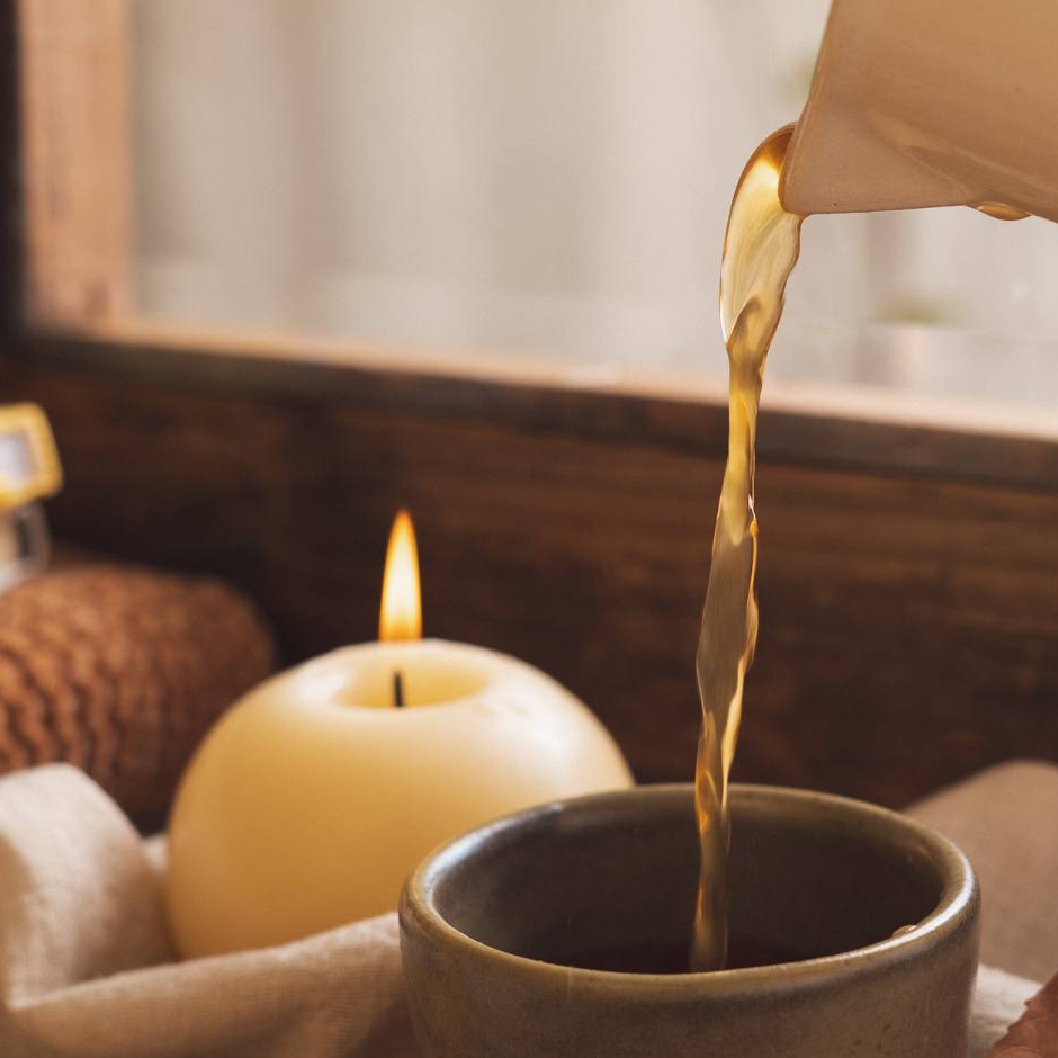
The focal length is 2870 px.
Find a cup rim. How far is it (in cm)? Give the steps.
Location: (700, 979)
Endpoints: (401, 898), (976, 898)
Apparent span = 976 - 401 = 575 px
Actual span ≈ 8.0 cm
Distance = focal length · actual span / apparent span = 2870 · 8.0 / 575 = 39.9 cm
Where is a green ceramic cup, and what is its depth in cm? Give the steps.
Location: (688, 1055)
Endpoints: (417, 1034), (964, 1022)
Apparent span = √((964 - 417)² + (1034 - 1022)²) = 547 px
Actual span ≈ 7.6 cm
Distance = focal length · actual span / apparent span = 2870 · 7.6 / 547 = 39.9 cm
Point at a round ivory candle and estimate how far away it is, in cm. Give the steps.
Location: (362, 785)
Endpoints: (168, 873), (573, 696)
Apparent span = √((573 - 168)² + (873 - 696)²) = 442 px
Actual span ≈ 7.5 cm
Distance = focal length · actual span / apparent span = 2870 · 7.5 / 442 = 48.7 cm
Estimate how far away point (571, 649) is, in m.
0.613
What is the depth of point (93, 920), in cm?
50.0
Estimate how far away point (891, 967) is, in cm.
38.8
